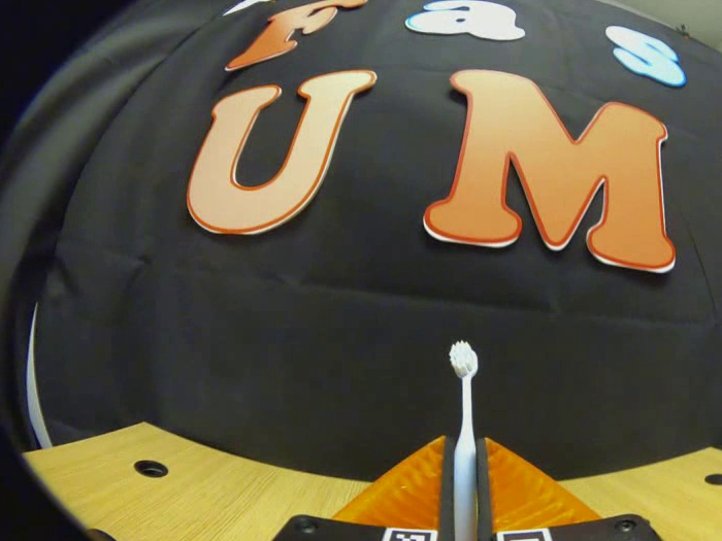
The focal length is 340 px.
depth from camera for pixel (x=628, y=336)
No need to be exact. 34 centimetres
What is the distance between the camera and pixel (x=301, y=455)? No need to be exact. 42 centimetres
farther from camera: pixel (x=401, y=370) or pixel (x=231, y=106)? pixel (x=231, y=106)
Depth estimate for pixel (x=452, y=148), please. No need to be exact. 40 centimetres
